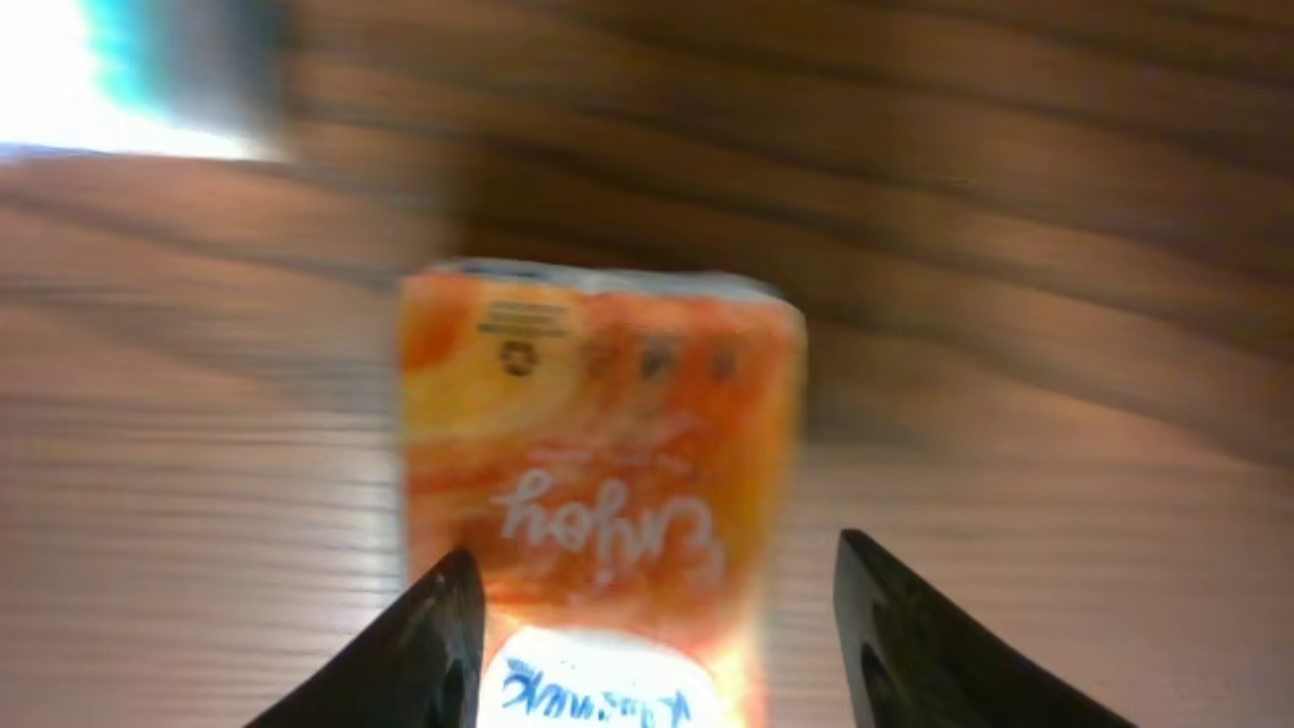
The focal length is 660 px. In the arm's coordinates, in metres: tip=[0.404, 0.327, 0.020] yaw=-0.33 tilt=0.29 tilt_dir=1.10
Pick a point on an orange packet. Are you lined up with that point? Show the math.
Orange packet: at (597, 486)
Going straight down, the gripper lands at: (638, 588)
Offset right in the image ≈ -0.006 m
Offset up in the image ≈ 0.016 m
Image right, in the arm's axes = (cos(yaw), sin(yaw)) = (cos(-0.33), sin(-0.33)) = (0.946, -0.324)
Image up, in the arm's axes = (-sin(yaw), cos(yaw)) = (0.324, 0.946)
Move = offset right × image right + offset up × image up = -0.006 × (0.946, -0.324) + 0.016 × (0.324, 0.946) = (0.000, 0.017) m
New position = tip + move = (0.404, 0.327) + (0.000, 0.017) = (0.404, 0.344) m
Length of the move = √(0.000² + 0.017²) = 0.017 m
Lined up (within 0.02 m)? 0.017 < 0.02, so yes
